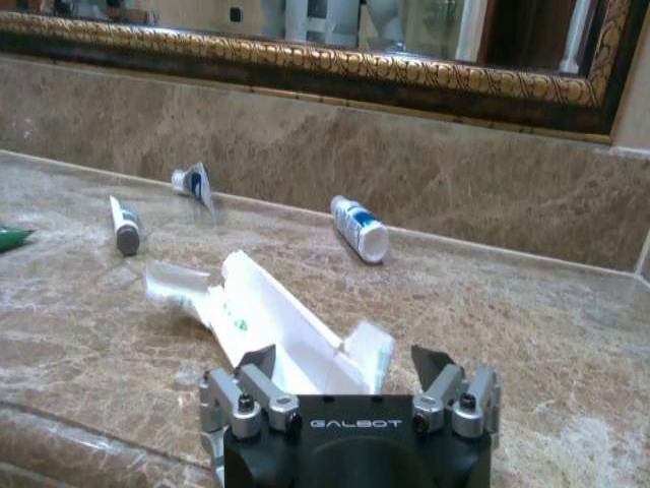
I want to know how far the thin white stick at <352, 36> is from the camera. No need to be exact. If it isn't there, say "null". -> null
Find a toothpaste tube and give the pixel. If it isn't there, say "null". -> <124, 225>
